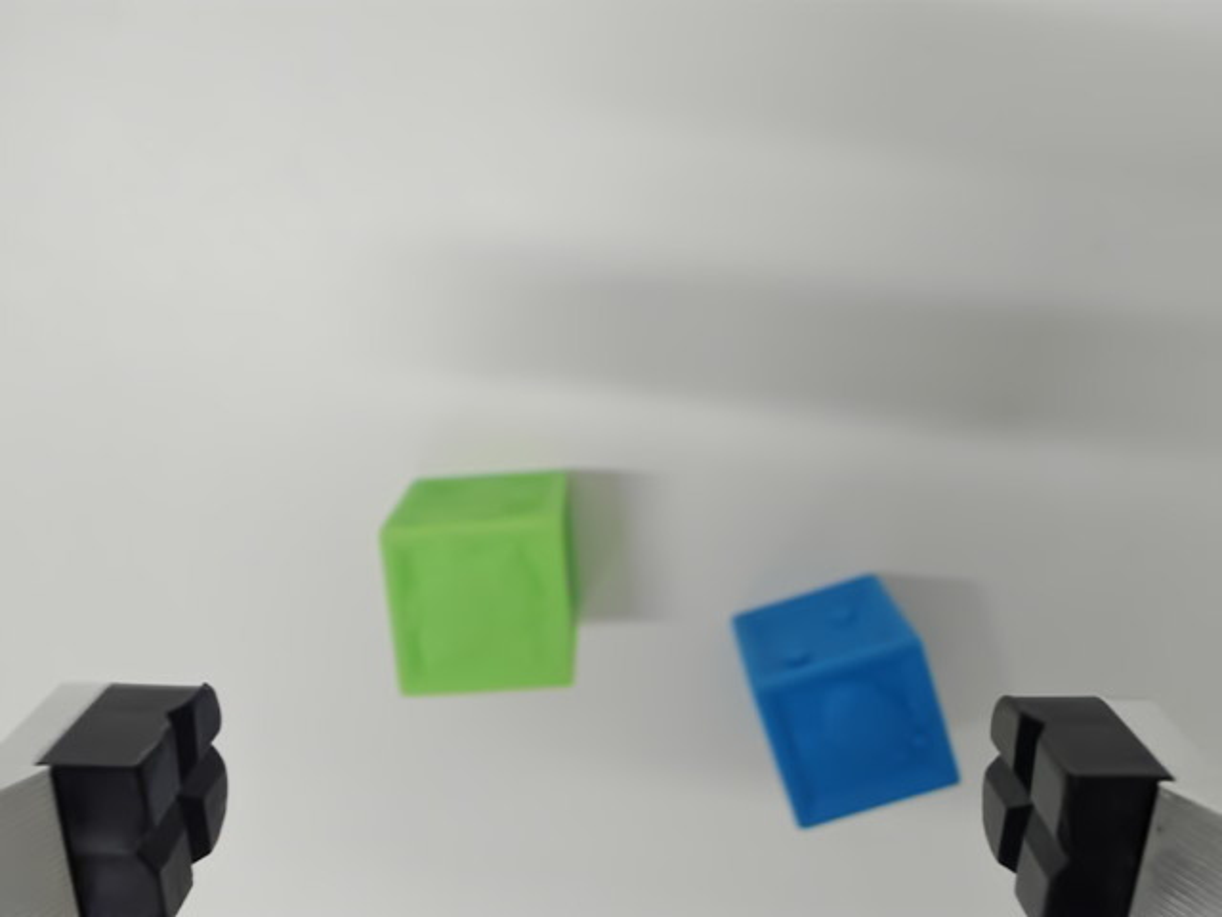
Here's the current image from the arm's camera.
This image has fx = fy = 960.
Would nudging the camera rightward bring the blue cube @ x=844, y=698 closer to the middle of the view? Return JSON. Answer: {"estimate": "yes"}
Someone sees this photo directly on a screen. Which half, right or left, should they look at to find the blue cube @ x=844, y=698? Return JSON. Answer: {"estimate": "right"}
